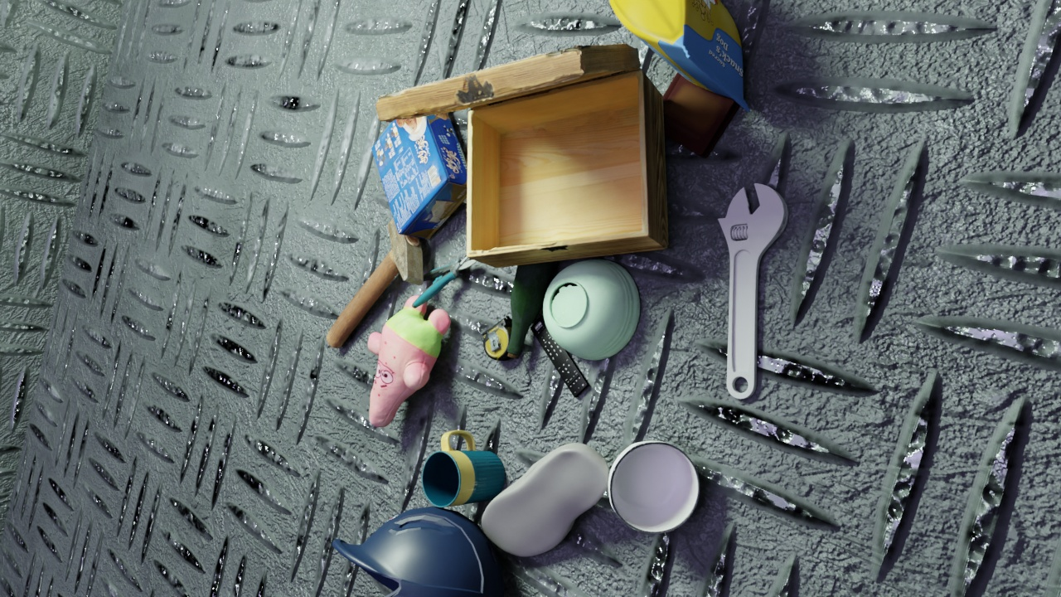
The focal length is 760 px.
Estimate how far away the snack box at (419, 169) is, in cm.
134.6
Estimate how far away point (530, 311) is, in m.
1.14
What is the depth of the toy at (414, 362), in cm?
130.8
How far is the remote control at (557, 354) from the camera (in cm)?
115.0
